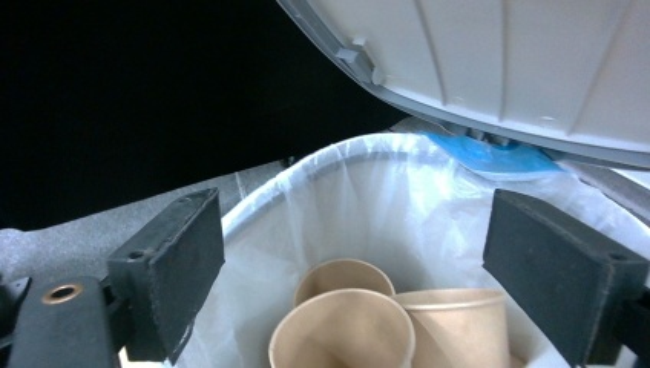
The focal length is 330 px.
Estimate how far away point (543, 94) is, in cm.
14.6
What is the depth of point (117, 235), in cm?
131.5
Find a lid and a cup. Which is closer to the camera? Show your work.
Lid: pixel (525, 69), depth ≈ 13.8 cm
Cup: pixel (339, 273), depth ≈ 26.7 cm
Comparison: 13.8 < 26.7
Answer: lid
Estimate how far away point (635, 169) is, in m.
0.15
